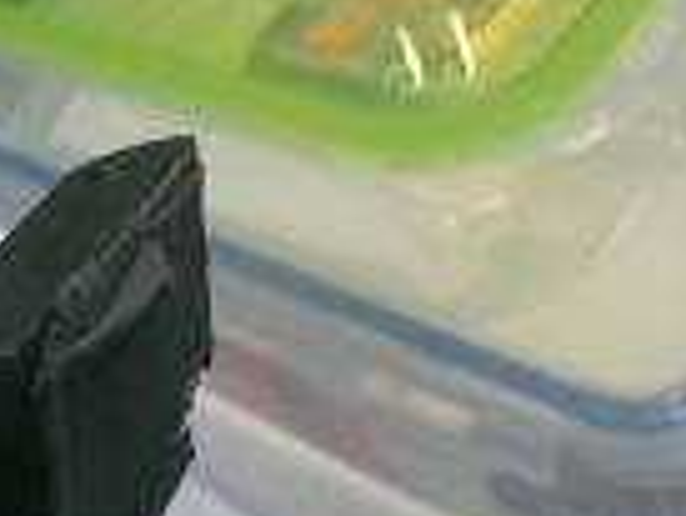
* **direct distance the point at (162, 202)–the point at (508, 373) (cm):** 7.5
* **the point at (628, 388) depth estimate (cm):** 14.6
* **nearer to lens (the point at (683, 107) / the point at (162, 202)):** point at (162, 202)
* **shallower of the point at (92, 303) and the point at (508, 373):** point at (92, 303)
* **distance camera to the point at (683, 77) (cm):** 18.2
